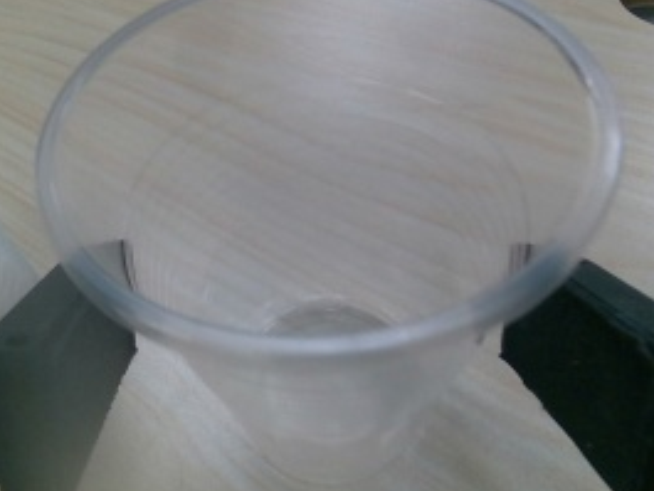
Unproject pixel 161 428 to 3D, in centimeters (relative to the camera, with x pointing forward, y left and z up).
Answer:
(13.7, 4.3, -4.8)

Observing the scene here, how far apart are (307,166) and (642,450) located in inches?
3.80

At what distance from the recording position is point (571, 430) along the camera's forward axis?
3.45 inches

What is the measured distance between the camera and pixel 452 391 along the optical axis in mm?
141

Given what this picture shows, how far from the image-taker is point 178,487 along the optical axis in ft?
0.419

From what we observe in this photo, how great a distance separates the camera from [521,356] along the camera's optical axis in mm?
98

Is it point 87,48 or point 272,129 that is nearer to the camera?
point 272,129

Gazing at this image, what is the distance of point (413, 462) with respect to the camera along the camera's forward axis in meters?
0.131

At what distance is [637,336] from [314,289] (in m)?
0.090

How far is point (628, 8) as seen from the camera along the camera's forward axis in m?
0.262

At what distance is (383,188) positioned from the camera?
14.6 centimetres

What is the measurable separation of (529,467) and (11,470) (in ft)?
0.365

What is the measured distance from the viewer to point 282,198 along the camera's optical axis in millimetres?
151

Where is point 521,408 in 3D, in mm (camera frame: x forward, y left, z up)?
(139, -48, -40)

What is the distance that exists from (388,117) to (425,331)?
7.6cm

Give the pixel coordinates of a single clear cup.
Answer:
[329,252]

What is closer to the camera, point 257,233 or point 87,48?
point 257,233

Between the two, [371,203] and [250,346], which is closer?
[250,346]
